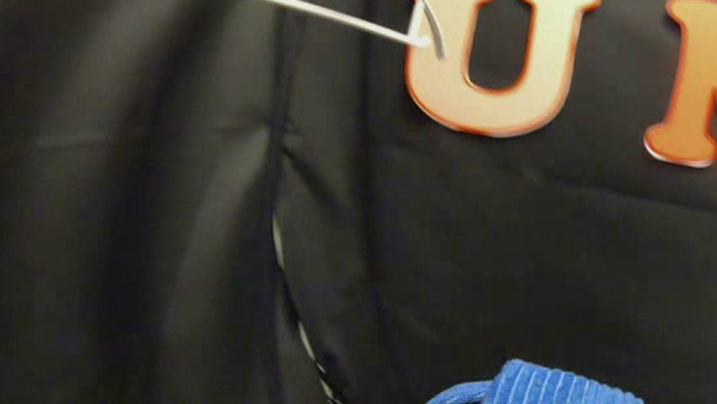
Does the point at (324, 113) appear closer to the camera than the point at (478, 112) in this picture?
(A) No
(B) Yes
A
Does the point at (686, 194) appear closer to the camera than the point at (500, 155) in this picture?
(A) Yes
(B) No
A
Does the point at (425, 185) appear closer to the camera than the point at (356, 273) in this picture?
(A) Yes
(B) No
A
